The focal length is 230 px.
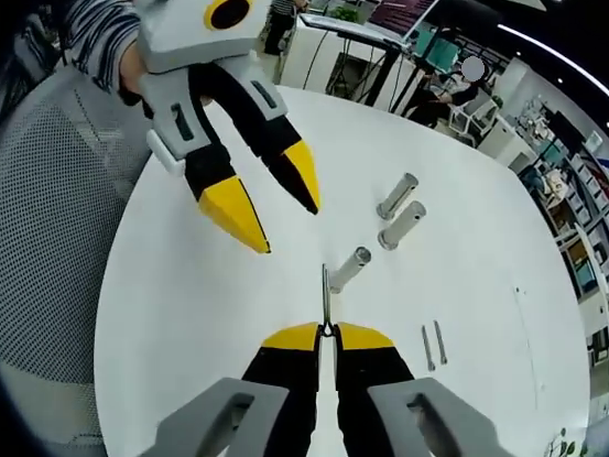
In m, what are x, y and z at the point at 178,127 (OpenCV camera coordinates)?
(-0.069, -0.054, 0.105)

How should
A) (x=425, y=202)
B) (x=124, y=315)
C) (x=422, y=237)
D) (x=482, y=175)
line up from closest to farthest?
(x=124, y=315)
(x=422, y=237)
(x=425, y=202)
(x=482, y=175)

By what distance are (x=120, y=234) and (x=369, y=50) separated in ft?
6.740

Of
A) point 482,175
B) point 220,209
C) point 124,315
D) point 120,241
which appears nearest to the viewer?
point 220,209

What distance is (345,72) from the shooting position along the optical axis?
2046 mm

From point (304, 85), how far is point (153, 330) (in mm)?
1988

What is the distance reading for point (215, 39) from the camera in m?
0.094

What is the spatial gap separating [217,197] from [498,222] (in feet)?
1.768

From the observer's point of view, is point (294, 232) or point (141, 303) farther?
point (294, 232)

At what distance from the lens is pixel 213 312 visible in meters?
0.172

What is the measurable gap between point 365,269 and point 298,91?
40.1 centimetres

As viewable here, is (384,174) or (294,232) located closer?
(294,232)

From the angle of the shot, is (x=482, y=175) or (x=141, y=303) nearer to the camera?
(x=141, y=303)

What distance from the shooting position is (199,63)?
0.357ft

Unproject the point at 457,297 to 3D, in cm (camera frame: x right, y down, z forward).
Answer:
(19.2, 9.0, 24.1)

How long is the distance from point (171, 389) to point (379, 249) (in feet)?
0.813

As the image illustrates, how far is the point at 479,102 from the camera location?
1.749 meters

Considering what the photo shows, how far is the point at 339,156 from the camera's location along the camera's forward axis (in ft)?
1.094

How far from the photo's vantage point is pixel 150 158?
24.3 cm

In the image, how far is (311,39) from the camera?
1.391m

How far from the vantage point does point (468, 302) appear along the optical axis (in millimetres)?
241

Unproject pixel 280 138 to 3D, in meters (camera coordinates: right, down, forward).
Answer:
(-0.016, -0.057, 0.139)

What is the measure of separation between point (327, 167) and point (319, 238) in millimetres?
117
